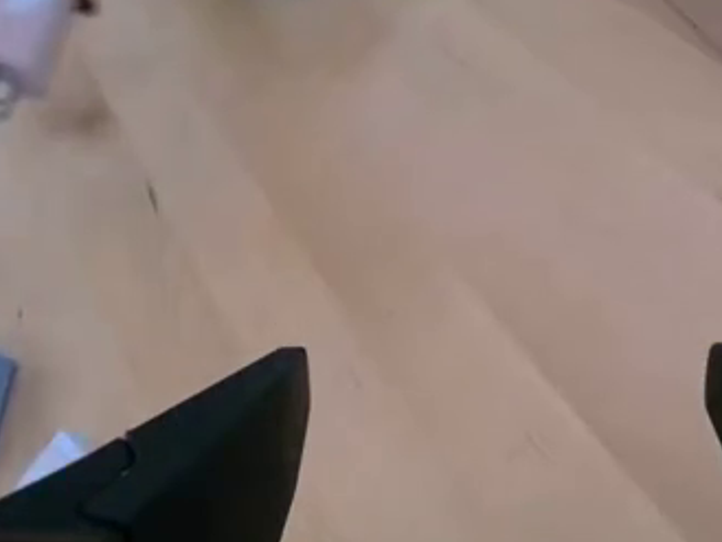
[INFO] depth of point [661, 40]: 0.297 metres
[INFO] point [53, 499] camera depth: 0.066 metres
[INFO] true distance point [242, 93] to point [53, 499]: 0.354 metres
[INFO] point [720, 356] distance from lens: 0.099 metres
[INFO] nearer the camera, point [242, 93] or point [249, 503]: point [249, 503]
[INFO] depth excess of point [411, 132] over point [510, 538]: 0.099 metres
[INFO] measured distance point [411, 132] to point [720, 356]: 0.249 metres
